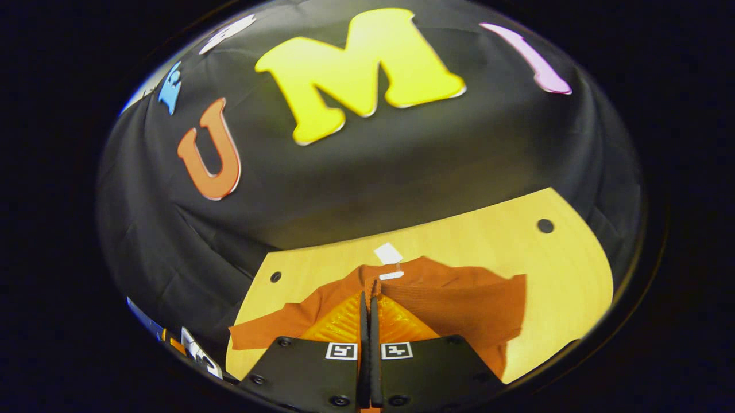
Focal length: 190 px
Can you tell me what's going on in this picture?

A fisheye view from a gripper shows a rust-brown garment laid on a light wooden table, with large colorful letters on a black cloth backdrop behind it.

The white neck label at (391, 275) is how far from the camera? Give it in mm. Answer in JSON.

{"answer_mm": 420}

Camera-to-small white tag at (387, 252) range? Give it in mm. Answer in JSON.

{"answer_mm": 485}

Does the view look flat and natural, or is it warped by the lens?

Warped, with a strong fisheye curve

